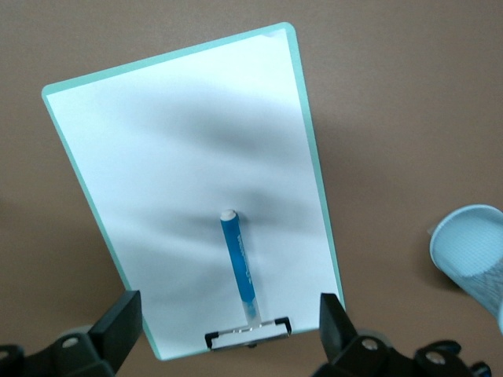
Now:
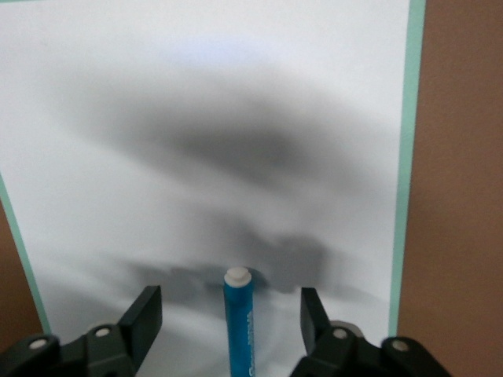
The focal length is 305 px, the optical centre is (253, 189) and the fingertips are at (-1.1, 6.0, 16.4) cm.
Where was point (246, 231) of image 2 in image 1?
[228, 188]
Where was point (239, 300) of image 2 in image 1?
[230, 228]
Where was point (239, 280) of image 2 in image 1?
[228, 216]
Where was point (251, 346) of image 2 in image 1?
[244, 257]
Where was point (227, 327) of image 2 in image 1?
[227, 246]
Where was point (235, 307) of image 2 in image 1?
[229, 233]
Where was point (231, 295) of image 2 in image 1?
[225, 226]
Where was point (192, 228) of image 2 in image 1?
[196, 191]
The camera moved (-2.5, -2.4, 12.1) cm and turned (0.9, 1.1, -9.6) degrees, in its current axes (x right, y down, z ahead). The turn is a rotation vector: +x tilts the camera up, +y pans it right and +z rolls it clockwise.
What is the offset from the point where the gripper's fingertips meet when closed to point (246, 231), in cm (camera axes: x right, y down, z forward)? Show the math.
Match in image 1: (228, 188)
Lens distortion: small
Without the rotation = (228, 188) rotated by (-0.9, -1.1, 9.6) degrees = (222, 188)
Disparity in y = 188 - 231 = -43 px
Pixels from centre = 188 - 189 = -1 px
Depth = (focal length * move down - pixels from centre * move ahead) / disparity = (305 * (-2.4) - (-1) * 12.1) / (-43) = (-732 - (-12.1)) / (-43) = -719.9 / (-43) = 16.7 cm
Right of the camera = (x - centre x) * depth / focal length = (246 - 253) * 16.7 / 305 = -0.4 cm
Down from the camera = (y - centre y) * depth / focal length = (231 - 189) * 16.7 / 305 = 2.3 cm
Offset = (right, down, depth) - fingertips = (-0.4, 2.3, 16.7) - (-1.1, 6.0, 16.4) = (0.7, -3.7, 0.3) cm
Would the fingertips close on that exact spot? no
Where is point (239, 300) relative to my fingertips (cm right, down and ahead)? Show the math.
Match in image 1: (230, 228)
Lens distortion: small
Without the rotation = (230, 228) rotated by (-0.9, -1.1, 9.6) degrees = (217, 228)
Disparity in y = 228 - 300 = -72 px
Pixels from centre = 228 - 189 = 39 px
Depth = (focal length * move down - pixels from centre * move ahead) / disparity = (305 * (-2.4) - 39 * 12.1) / (-72) = (-732 - 471.9) / (-72) = -1203.9 / (-72) = 16.7 cm
Right of the camera = (x - centre x) * depth / focal length = (239 - 253) * 16.7 / 305 = -0.8 cm
Down from the camera = (y - centre y) * depth / focal length = (300 - 189) * 16.7 / 305 = 6.1 cm
Offset = (right, down, depth) - fingertips = (-0.8, 6.1, 16.7) - (-1.1, 6.0, 16.4) = (0.3, 0.1, 0.3) cm
Would the fingertips close on that exact spot? yes
